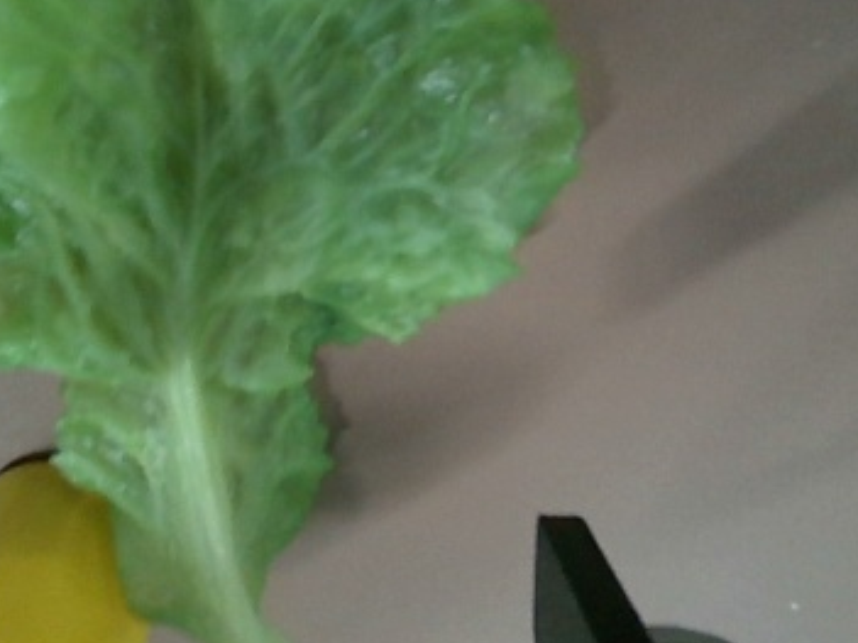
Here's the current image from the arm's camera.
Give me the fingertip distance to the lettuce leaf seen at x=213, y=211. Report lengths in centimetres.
5.7 centimetres
